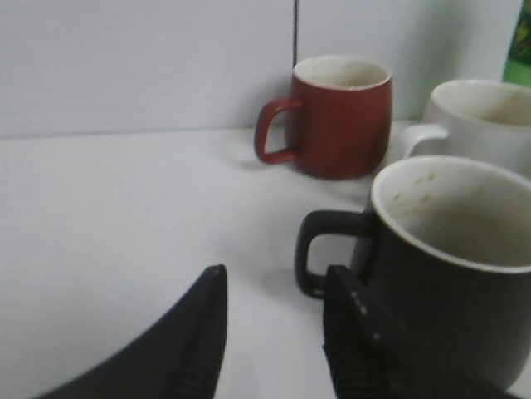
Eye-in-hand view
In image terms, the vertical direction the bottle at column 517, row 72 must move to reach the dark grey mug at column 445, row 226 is down.
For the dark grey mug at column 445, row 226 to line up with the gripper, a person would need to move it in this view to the left.
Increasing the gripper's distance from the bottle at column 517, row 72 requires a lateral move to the left.
